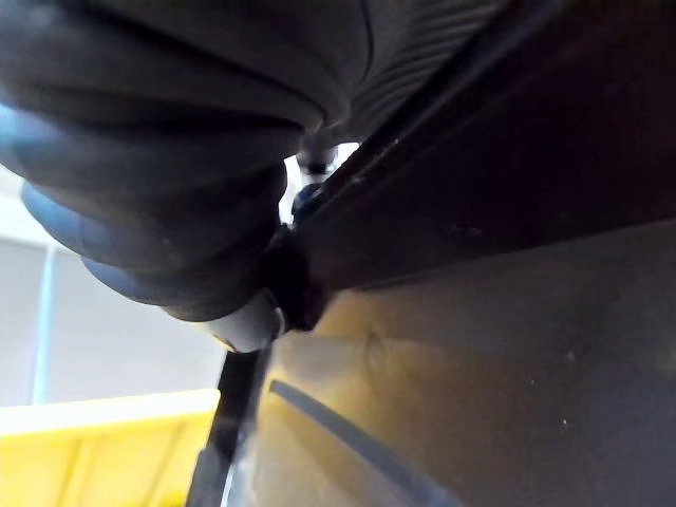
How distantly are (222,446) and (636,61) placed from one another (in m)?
0.179

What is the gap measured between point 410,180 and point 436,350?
3.6cm

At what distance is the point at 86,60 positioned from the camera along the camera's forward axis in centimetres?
3.8

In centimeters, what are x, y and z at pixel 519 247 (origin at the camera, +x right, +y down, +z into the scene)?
(3.2, -0.3, 5.4)

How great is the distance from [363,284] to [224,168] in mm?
45

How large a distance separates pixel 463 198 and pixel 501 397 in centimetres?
3.6

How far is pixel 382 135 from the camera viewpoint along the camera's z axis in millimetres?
73

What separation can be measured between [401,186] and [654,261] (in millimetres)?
43

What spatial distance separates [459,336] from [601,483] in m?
0.028

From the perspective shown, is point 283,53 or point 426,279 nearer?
point 283,53

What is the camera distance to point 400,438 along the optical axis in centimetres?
6.9

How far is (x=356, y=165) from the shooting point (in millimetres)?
79

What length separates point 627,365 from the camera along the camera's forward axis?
0.143 feet

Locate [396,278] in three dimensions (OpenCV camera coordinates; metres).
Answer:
(0.016, 0.003, 0.075)

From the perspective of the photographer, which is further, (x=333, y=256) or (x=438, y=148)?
(x=333, y=256)

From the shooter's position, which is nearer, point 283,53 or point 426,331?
point 283,53

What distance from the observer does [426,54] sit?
61mm

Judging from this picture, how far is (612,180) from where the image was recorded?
0.045 meters

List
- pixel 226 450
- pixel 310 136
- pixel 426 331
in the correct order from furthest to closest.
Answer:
1. pixel 226 450
2. pixel 310 136
3. pixel 426 331

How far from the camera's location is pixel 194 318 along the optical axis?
79mm

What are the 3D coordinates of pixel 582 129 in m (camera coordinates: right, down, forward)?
(0.036, -0.020, 0.046)

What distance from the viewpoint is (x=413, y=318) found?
71 millimetres

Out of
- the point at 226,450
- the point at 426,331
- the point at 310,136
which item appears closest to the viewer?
the point at 426,331
